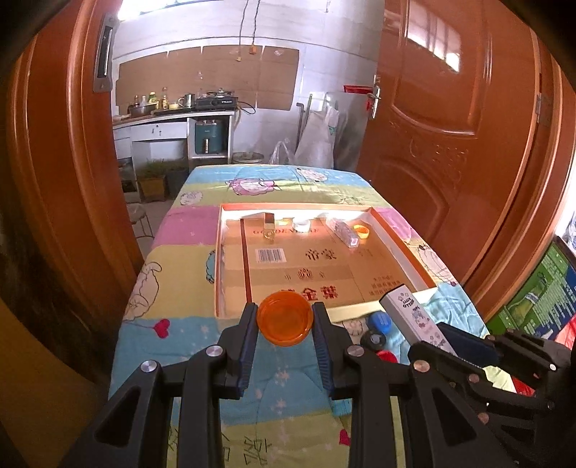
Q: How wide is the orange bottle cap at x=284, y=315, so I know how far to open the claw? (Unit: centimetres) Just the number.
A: 3.0
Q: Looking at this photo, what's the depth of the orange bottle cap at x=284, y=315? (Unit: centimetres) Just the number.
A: 11.8
